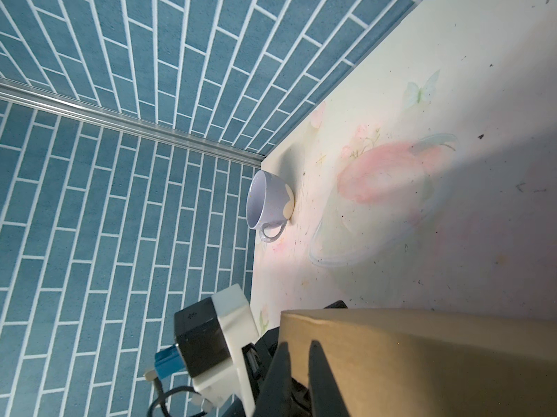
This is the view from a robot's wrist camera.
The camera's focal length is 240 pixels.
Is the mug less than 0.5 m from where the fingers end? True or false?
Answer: True.
